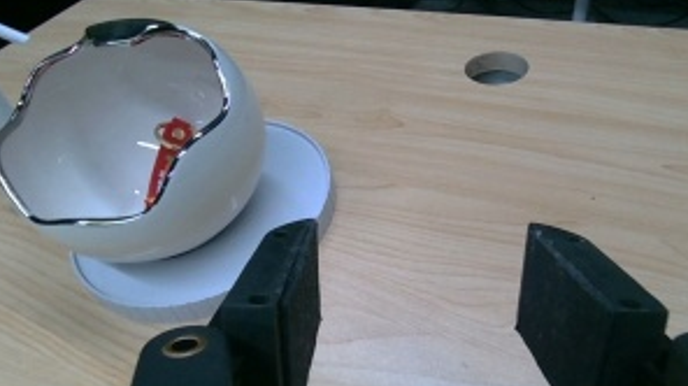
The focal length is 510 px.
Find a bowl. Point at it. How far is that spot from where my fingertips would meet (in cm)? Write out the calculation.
Where the fingertips would meet: at (420, 273), depth ~ 11.2 cm
Bowl: at (129, 143), depth ~ 31.7 cm
Forward = object depth - fingertip depth = 31.7 - 11.2 = 20.5 cm
Right of the fingertips ~ -16.7 cm
Down from the fingertips ~ -7.0 cm
Total distance = sqrt(forward**2 + right**2 + down**2) = sqrt(20.5**2 + (-16.7)**2 + (-7.0)**2) = 27.4 cm
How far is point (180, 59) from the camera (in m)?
0.289
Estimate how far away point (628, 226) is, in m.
0.281
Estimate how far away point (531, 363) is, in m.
0.235
